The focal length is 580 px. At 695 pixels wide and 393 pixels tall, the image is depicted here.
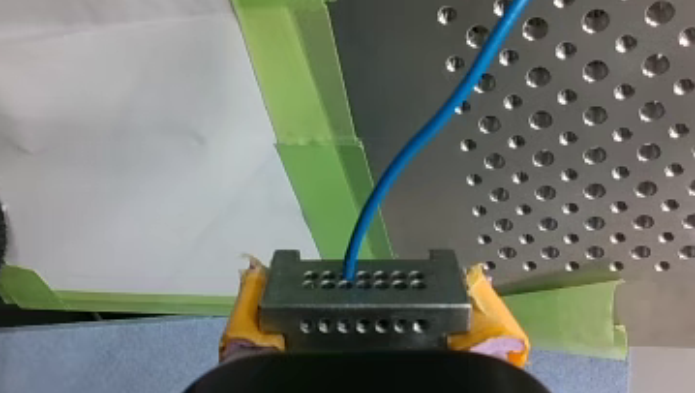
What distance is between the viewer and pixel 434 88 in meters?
0.240

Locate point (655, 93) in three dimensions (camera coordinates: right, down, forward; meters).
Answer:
(0.115, -0.038, 0.219)

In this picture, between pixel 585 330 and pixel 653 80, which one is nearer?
pixel 653 80

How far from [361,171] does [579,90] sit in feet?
0.343

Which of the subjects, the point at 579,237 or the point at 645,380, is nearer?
the point at 579,237

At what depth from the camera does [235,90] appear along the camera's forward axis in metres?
0.268

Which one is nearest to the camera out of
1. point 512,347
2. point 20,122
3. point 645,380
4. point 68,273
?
point 512,347

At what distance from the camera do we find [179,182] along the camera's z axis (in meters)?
0.326

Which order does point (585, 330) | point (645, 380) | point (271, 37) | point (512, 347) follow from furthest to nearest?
point (645, 380), point (585, 330), point (271, 37), point (512, 347)

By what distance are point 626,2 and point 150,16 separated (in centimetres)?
18.7

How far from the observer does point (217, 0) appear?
0.238 meters

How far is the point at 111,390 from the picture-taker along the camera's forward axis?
48.1cm

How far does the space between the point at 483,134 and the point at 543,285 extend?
104mm

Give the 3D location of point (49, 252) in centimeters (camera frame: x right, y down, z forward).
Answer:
(-21.2, 4.0, 41.8)

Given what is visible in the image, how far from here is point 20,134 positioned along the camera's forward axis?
340 mm

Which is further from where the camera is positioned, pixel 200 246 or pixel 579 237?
pixel 200 246

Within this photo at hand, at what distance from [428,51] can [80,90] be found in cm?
18.0

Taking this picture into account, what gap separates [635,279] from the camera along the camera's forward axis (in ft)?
0.947

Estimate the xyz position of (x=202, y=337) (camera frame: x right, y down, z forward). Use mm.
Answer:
(-110, 107, 441)

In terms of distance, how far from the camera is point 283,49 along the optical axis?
245 millimetres

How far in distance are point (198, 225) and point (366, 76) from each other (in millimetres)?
158

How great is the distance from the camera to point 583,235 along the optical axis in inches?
10.88

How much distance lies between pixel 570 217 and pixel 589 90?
0.229 feet
